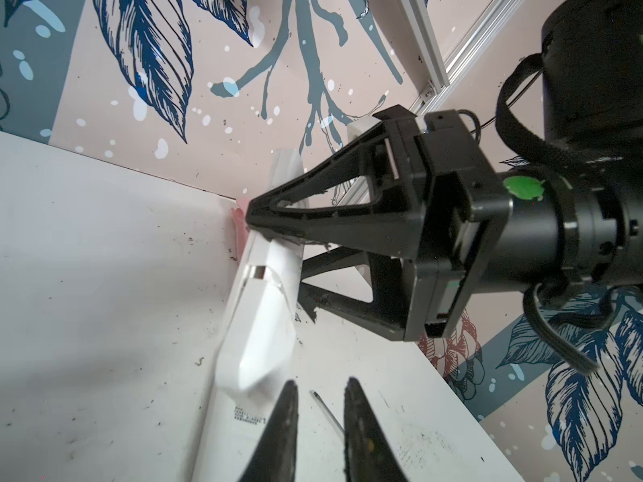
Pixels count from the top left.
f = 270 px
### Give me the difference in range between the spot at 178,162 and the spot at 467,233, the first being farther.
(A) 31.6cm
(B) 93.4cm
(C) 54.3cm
A

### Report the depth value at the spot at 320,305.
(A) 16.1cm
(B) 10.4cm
A

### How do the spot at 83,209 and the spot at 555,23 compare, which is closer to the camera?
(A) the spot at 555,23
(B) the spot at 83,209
A

